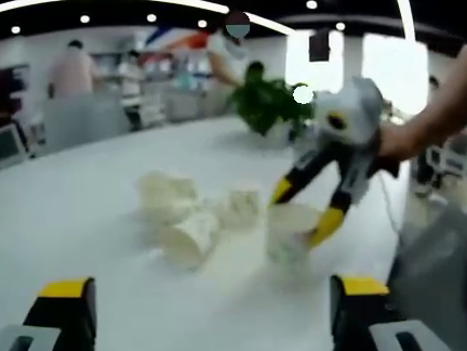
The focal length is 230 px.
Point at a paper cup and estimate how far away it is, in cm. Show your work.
Position in the image: (189, 239)
Opposite edges: (183, 221), (204, 259)
Size in the image = √((204 - 183)² + (259 - 221)²) = 43 px
True size ≈ 6.5 cm
Depth = focal length · true size / size in the image = 230 · 6.5 / 43 = 34.8 cm
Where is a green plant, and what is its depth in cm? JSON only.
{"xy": [264, 103], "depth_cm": 78.1}
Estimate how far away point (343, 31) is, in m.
3.827
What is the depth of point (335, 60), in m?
4.242
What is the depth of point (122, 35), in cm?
417.4
